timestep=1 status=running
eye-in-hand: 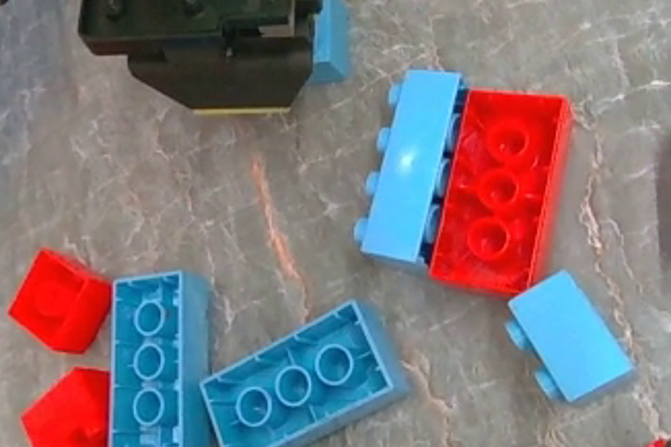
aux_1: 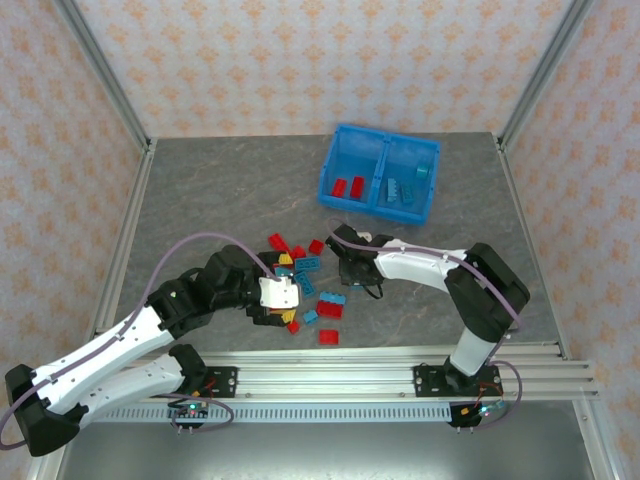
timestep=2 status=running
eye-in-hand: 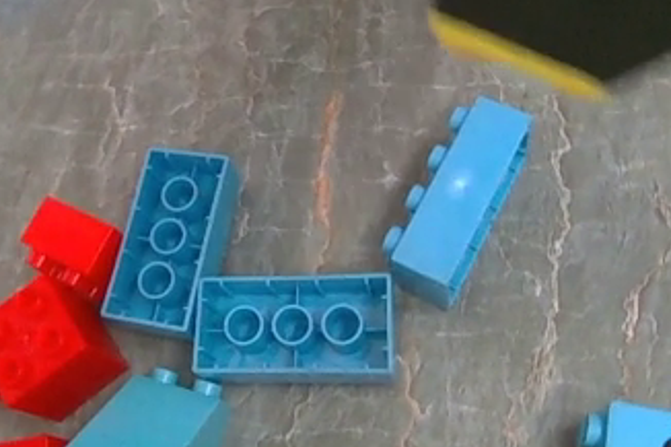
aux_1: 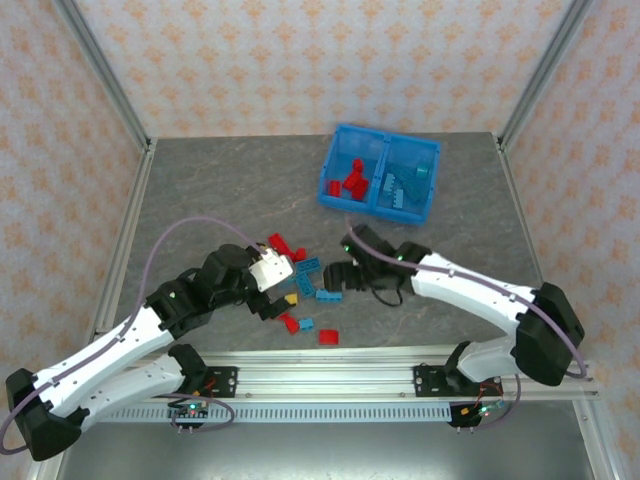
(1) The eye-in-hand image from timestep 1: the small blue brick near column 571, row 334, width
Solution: About 0.02 metres
